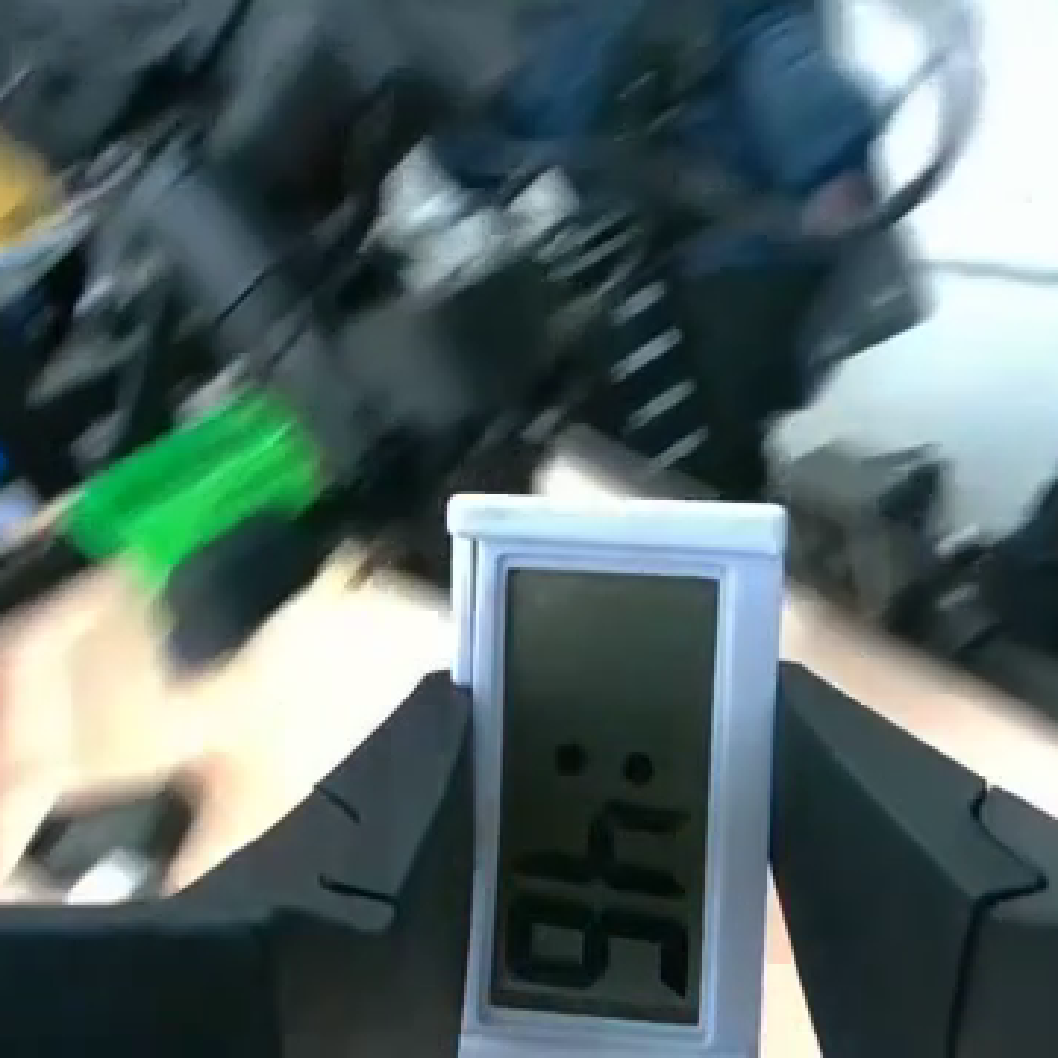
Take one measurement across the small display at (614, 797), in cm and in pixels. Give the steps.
Physical span ~ 2.0 cm
Edges: (500, 792), (705, 801)
Apparent span = sqrt((705 - 500)**2 + (801 - 792)**2) = 205 px
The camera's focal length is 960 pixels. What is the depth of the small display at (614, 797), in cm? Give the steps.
Depth = focal length * physical span / apparent span = 960 * 2.0 / 205 = 9.4 cm
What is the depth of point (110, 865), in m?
0.33
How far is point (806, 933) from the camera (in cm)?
8.6
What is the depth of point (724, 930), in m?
0.09
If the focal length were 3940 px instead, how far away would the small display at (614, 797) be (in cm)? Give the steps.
Depth = focal length * physical span / apparent span = 3940 * 2.0 / 205 = 38.4 cm
